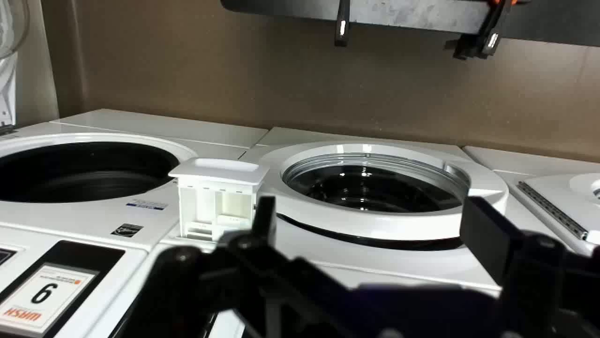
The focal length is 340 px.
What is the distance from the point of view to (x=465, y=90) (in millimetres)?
1155

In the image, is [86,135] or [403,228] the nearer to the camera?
[403,228]

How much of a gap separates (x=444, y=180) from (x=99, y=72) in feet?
4.172

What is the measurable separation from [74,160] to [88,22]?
631mm

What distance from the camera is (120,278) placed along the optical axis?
0.464 meters

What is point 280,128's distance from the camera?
1269 millimetres

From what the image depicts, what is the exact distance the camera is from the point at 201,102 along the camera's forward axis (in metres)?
1.291

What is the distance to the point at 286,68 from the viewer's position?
121.4cm

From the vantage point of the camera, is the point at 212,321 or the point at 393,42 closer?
the point at 212,321

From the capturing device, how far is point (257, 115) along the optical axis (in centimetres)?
127.8

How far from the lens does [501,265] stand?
0.129 m

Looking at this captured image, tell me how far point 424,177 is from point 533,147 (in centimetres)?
59.0

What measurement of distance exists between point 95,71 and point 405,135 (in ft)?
3.878

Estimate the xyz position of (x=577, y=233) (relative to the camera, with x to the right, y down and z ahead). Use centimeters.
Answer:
(50.5, 11.6, 63.3)

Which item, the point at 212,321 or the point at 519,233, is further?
the point at 212,321

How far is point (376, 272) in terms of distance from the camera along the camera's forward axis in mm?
507

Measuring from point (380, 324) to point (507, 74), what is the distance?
128.3cm

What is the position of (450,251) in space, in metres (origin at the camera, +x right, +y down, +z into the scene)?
(0.245, 0.135, 0.568)

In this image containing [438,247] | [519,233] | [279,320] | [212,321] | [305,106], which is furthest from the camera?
[305,106]

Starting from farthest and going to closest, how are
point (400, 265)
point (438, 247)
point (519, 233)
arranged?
1. point (438, 247)
2. point (400, 265)
3. point (519, 233)

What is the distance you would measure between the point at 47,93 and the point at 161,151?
656mm

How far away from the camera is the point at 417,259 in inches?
21.40

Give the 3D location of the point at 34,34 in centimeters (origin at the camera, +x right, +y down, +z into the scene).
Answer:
(-88.8, -44.8, 114.1)
